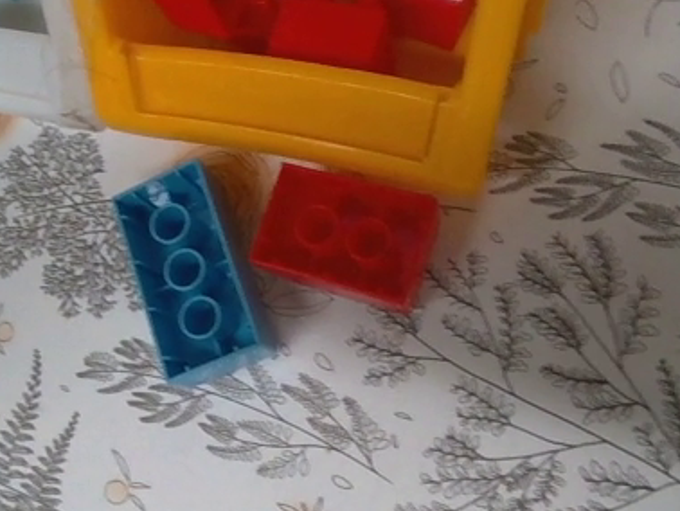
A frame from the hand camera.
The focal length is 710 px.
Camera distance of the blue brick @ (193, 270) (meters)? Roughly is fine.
0.22 m
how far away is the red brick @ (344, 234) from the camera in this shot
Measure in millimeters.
207 mm
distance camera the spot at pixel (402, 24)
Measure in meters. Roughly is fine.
0.23 m
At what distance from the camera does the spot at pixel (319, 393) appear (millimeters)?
216 mm
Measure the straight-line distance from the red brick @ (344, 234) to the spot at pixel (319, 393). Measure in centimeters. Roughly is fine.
5 cm
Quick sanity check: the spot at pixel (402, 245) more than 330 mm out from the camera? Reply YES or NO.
NO
